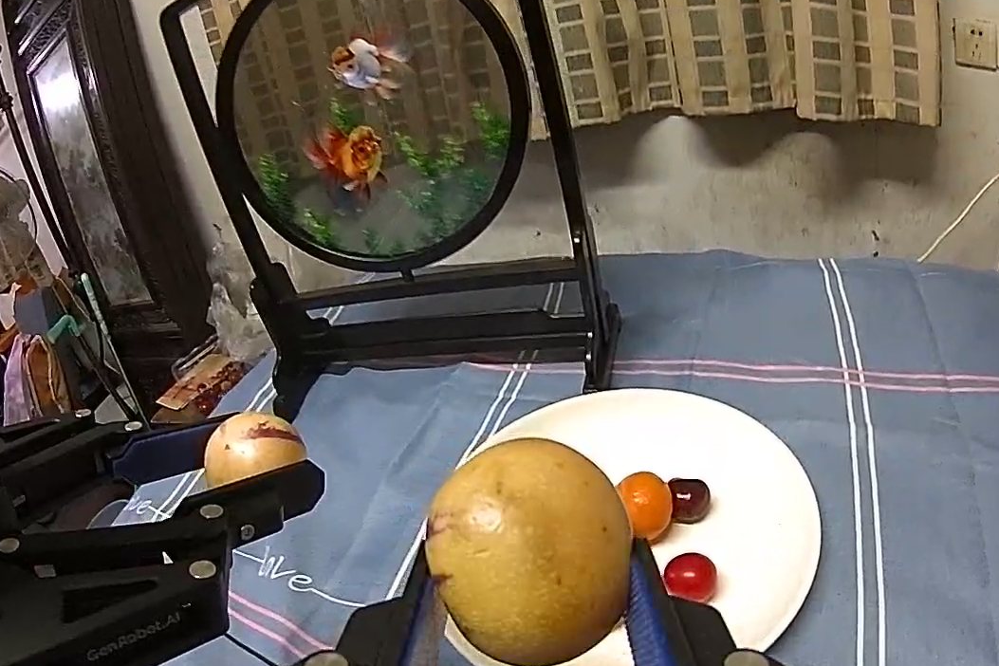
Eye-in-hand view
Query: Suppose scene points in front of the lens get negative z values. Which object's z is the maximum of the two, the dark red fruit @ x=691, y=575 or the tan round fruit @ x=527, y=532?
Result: the tan round fruit
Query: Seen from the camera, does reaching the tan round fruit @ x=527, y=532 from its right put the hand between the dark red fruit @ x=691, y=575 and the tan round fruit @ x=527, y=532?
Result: yes
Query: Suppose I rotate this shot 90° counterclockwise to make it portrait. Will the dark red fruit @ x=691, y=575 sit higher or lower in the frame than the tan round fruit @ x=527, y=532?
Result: higher
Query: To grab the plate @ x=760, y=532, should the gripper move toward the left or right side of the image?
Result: right
